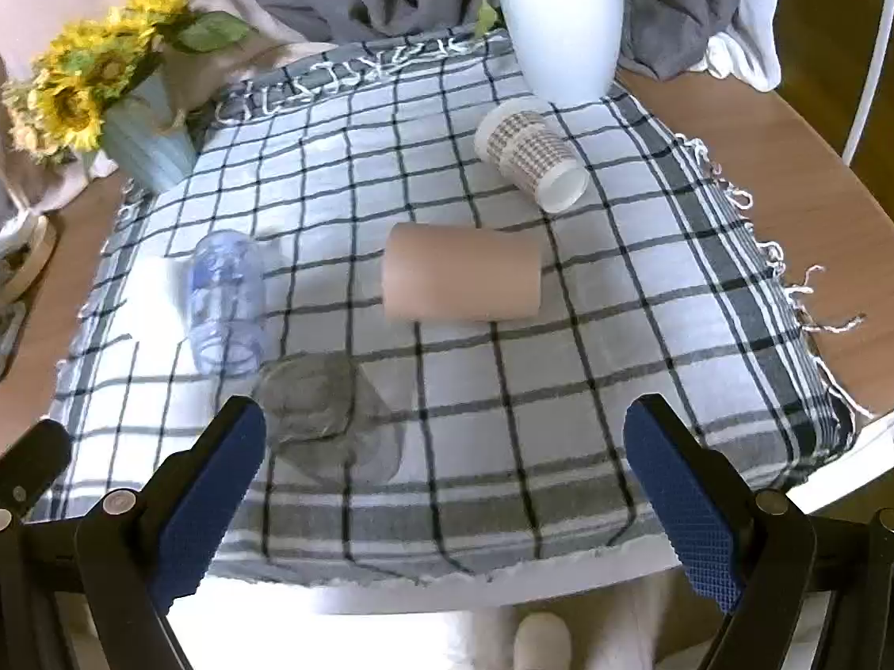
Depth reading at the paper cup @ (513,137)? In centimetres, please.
Roughly 40.7 cm.

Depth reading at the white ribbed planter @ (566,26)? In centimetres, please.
Roughly 43.8 cm.

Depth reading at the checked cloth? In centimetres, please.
Roughly 34.2 cm.

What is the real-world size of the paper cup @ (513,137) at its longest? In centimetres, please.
Roughly 10.9 cm.

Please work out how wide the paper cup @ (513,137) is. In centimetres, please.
Roughly 5.9 cm.

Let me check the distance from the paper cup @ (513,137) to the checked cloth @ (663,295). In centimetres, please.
Roughly 18.1 cm.

